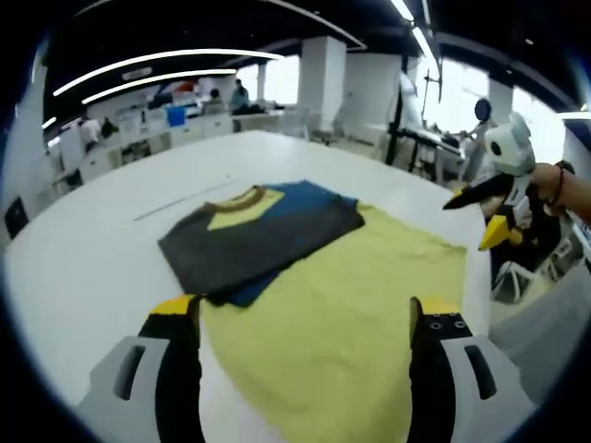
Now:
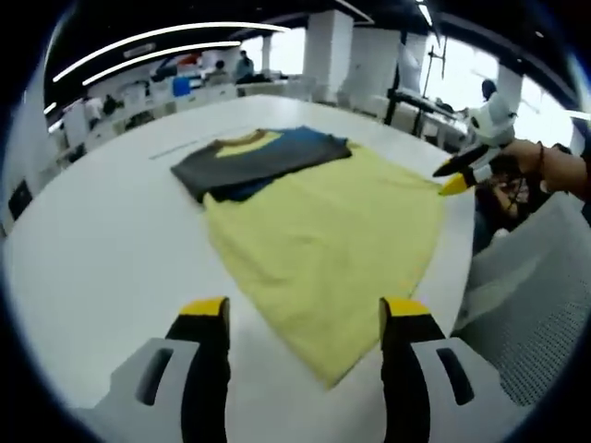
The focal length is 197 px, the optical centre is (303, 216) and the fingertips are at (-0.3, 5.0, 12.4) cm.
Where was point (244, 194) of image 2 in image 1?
[246, 296]
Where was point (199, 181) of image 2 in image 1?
[190, 272]
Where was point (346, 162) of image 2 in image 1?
[360, 234]
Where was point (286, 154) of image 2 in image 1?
[291, 230]
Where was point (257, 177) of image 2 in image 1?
[259, 271]
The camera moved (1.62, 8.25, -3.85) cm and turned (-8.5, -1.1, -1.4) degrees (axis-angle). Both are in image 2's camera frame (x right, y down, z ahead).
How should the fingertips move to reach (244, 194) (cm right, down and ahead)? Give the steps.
In image 1: (246, 296)
Lens distortion: too large to triangulate
Depth ≈ 23.6 cm
Right of the camera ≈ -7.3 cm
Down from the camera ≈ -2.8 cm
Offset = (right, down, depth) - fingertips = (-7.3, -2.8, 23.6) - (-0.3, 5.0, 12.4) = (-7.0, -7.8, 11.2) cm
Between the fingers? no
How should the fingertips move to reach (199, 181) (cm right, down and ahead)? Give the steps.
In image 1: (190, 272)
Lens distortion: too large to triangulate
Depth ≈ 24.9 cm
Right of the camera ≈ -14.8 cm
Down from the camera ≈ -5.0 cm
Offset = (right, down, depth) - fingertips = (-14.8, -5.0, 24.9) - (-0.3, 5.0, 12.4) = (-14.5, -10.0, 12.5) cm
Between the fingers? no
